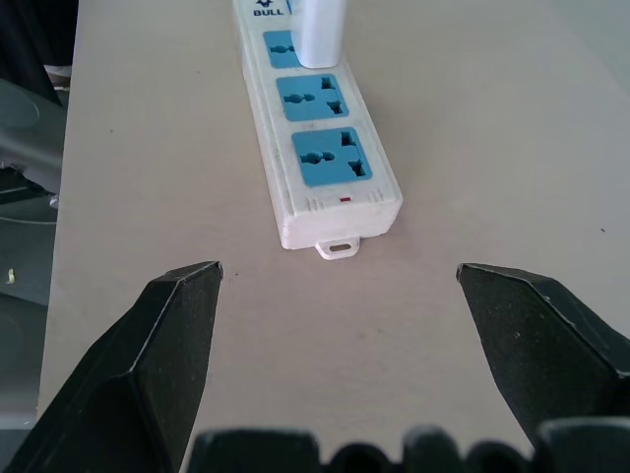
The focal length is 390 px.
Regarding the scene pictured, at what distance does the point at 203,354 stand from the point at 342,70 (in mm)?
181

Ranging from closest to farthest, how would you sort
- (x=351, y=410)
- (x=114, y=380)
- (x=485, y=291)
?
(x=114, y=380) < (x=485, y=291) < (x=351, y=410)

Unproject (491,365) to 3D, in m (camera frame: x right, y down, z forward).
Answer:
(0.041, 0.029, 0.087)

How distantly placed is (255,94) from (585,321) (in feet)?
0.619

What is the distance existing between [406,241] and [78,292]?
16.2 cm

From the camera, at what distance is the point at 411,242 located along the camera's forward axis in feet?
0.680

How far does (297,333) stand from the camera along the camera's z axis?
177 mm

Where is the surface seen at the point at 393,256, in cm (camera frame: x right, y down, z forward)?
(4.3, 1.1, 20.2)

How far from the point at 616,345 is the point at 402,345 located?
4.78 inches

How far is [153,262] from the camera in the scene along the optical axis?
188 mm

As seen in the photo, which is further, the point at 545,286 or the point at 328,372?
the point at 328,372

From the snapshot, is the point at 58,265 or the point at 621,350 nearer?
the point at 621,350

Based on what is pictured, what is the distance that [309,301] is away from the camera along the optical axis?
0.608 ft

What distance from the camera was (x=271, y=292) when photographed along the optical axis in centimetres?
18.6

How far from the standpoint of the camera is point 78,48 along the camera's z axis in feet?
0.848

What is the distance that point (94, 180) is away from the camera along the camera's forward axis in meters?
0.207

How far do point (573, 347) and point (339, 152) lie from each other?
13.9 centimetres

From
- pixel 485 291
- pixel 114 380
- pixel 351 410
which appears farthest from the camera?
pixel 351 410

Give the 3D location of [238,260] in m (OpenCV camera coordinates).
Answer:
(-0.035, 0.012, 0.192)

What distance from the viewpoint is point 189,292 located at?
0.080 meters

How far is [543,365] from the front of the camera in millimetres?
71

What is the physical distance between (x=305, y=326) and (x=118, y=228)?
106 millimetres

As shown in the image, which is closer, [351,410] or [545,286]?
[545,286]
